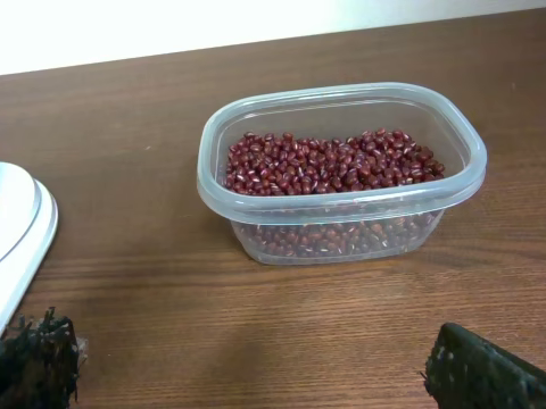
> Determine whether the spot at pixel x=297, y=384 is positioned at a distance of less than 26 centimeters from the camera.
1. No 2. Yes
2
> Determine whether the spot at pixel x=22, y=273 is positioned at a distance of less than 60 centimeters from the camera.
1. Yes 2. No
1
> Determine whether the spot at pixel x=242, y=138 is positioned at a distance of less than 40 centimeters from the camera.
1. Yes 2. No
1
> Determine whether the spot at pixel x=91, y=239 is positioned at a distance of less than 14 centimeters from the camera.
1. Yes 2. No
2
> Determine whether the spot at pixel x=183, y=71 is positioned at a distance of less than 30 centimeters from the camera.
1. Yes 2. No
2
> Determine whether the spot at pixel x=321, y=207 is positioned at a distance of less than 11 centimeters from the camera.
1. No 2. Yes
1
